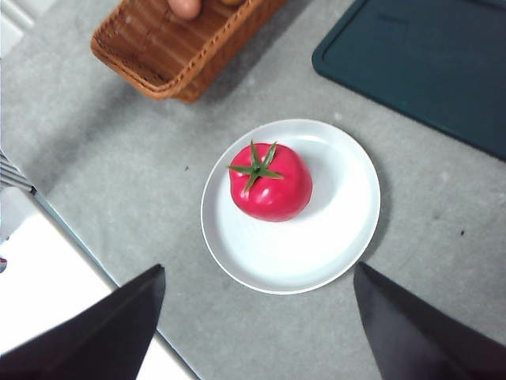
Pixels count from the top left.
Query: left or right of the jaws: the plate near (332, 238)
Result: Right.
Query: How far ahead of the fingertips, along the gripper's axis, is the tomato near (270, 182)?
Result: It's 200 millimetres.
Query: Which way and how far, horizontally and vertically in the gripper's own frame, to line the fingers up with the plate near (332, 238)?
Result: The gripper should go 70 millimetres right and 97 millimetres down.
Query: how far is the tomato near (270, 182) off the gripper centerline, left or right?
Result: It's 10 millimetres right.
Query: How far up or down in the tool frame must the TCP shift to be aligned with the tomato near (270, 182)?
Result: Go 40 millimetres down.
